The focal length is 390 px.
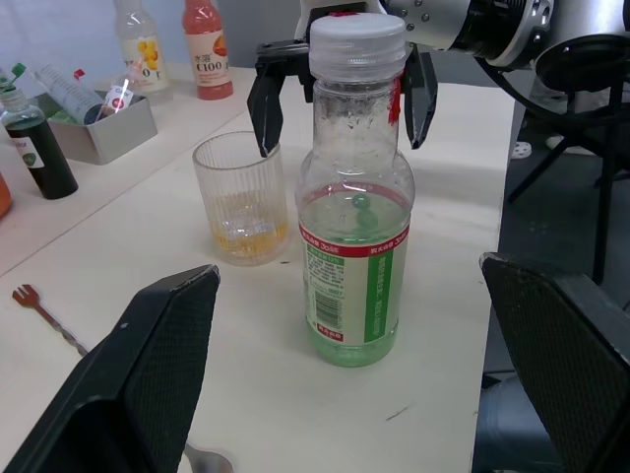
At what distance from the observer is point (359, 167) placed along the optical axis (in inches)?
7.12

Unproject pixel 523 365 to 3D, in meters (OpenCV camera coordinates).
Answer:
(0.044, 0.027, 0.082)

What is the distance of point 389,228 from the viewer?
19.1cm

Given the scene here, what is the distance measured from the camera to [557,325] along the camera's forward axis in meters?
0.070

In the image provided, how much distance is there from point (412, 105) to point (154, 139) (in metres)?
0.453

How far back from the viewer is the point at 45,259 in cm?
35.2

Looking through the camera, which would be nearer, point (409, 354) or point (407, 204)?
point (407, 204)

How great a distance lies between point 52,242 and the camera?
1.219 ft

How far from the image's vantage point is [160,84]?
0.635 meters

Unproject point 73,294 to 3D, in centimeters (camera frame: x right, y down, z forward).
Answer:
(-19.8, 4.7, 31.5)

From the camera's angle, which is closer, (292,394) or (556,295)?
(556,295)

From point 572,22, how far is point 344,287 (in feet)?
0.820

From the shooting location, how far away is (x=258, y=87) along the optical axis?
229 millimetres

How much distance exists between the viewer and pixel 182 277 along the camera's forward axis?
3.46 inches

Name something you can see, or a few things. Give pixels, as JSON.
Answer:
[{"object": "ribbed glass", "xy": [240, 200]}]

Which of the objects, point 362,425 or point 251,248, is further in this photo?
point 251,248

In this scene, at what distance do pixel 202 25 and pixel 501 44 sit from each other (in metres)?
0.489

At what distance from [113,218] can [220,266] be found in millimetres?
150
